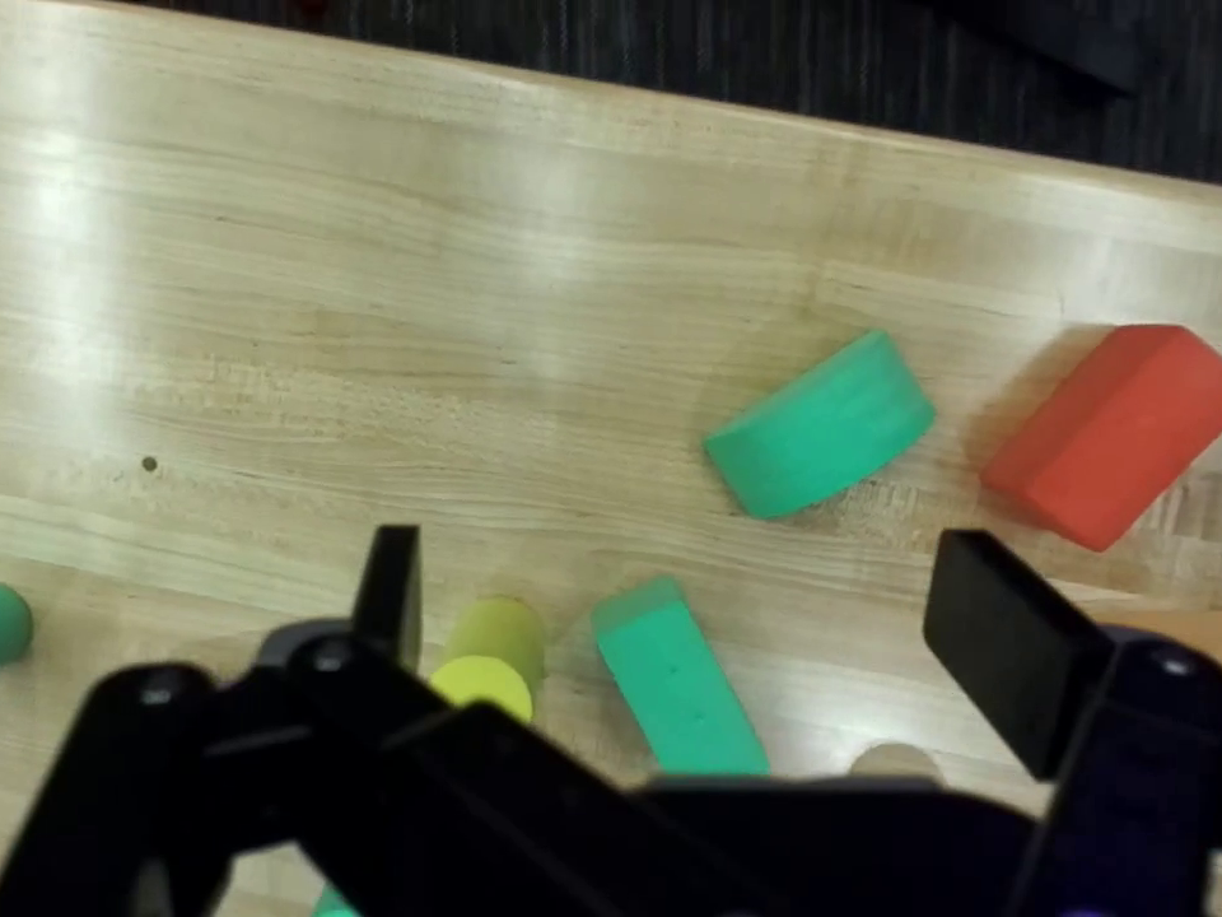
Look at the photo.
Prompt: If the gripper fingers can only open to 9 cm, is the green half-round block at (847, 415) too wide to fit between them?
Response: no

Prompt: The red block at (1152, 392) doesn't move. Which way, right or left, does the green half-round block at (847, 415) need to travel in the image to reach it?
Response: right

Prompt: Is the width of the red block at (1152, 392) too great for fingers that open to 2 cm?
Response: yes

